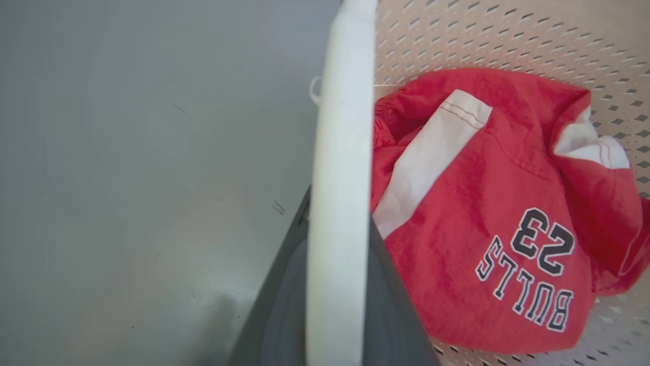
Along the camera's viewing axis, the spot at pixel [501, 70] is 0.159 m out.
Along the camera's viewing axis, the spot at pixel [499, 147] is 0.142 m out.
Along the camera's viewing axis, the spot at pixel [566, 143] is 0.144 m out.
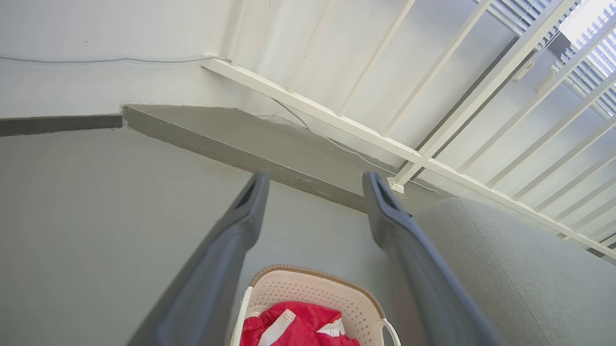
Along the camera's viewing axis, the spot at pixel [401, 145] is 0.892 m out.
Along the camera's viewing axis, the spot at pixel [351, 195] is 0.842 m out.
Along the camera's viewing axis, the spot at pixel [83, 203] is 0.479 m out.
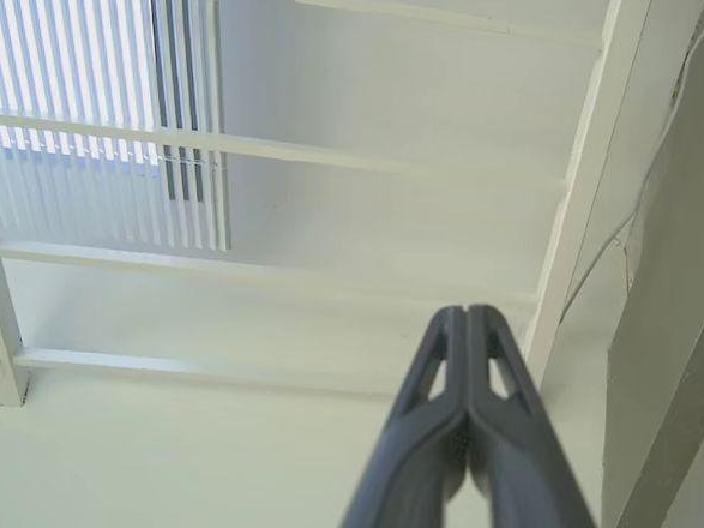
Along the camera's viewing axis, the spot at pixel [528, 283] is 1.021 m out.
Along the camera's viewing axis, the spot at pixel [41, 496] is 0.965 m out.
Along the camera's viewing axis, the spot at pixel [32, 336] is 1.028 m out.
